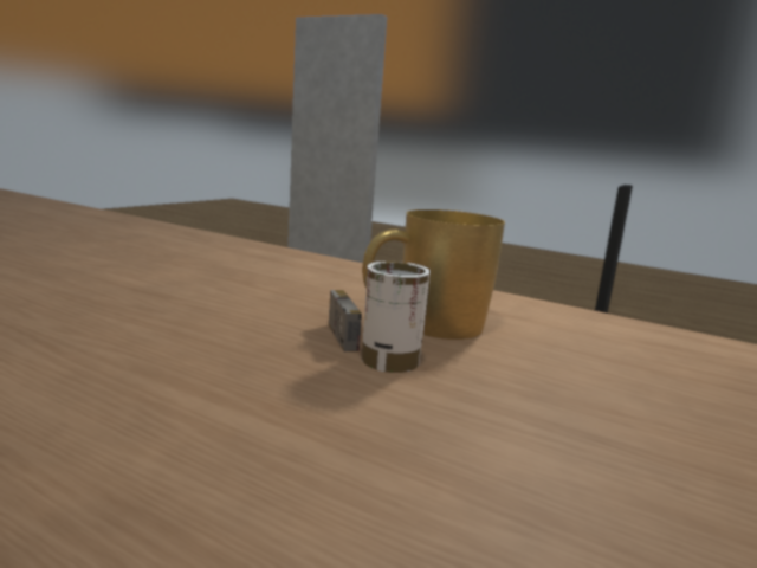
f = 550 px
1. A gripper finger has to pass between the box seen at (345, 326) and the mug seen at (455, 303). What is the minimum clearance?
0.7 inches
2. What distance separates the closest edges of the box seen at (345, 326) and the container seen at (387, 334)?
0.2 inches
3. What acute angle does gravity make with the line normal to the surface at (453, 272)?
87°
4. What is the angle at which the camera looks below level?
15°
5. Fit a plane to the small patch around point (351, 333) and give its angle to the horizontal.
89°
